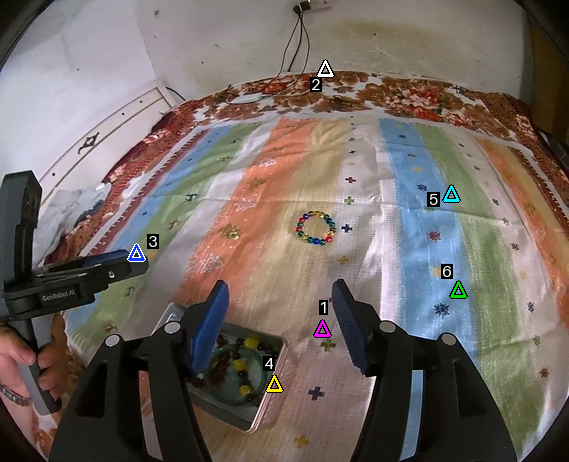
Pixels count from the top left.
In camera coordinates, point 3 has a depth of 37.5 cm.
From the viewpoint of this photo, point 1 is 23.1 cm away.
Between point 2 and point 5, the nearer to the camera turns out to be point 5.
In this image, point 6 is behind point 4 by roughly 7.2 cm.
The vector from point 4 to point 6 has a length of 25.6 cm.
